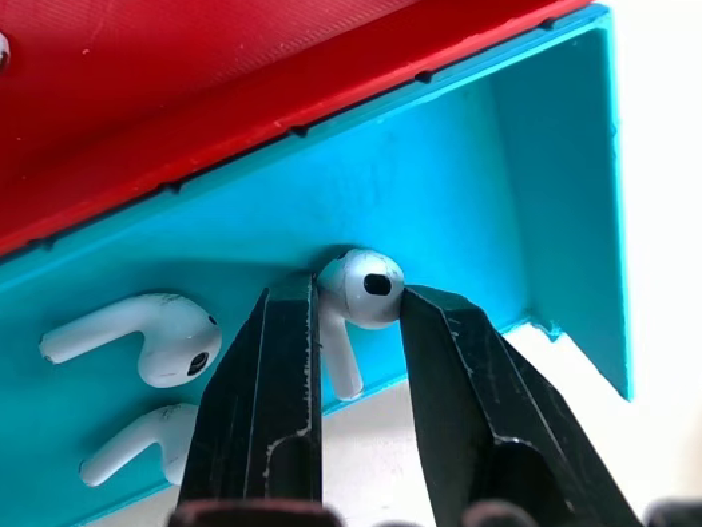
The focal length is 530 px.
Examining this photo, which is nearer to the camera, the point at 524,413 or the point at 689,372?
the point at 524,413

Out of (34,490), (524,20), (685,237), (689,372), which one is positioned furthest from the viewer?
(689,372)

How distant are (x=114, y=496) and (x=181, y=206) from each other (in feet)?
0.287

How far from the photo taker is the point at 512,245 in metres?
0.111

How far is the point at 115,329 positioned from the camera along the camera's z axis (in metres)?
0.089

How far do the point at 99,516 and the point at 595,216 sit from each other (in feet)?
0.390

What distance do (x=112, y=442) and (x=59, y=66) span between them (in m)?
0.072

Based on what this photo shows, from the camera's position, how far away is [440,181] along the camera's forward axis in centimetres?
10.0

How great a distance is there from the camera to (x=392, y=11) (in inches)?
3.42

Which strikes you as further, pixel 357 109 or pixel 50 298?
pixel 50 298

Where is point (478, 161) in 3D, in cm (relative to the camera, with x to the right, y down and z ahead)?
(2.4, -1.9, 10.0)

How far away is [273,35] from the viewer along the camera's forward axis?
0.083 metres

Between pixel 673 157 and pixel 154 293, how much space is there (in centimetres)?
11.3

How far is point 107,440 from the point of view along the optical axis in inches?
4.22

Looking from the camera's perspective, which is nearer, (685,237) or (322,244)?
(322,244)

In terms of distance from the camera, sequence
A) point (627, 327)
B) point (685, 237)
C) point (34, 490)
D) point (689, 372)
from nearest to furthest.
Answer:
point (627, 327), point (34, 490), point (685, 237), point (689, 372)

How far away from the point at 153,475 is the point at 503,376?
86 mm

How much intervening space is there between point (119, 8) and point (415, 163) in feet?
0.179

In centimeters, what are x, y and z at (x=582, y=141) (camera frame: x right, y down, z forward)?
(3.3, -1.7, 7.6)

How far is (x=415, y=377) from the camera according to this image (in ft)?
0.299

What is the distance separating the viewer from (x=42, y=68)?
7.5cm

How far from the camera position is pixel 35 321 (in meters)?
0.090

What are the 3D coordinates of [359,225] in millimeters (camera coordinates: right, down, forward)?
(1, -7, 100)
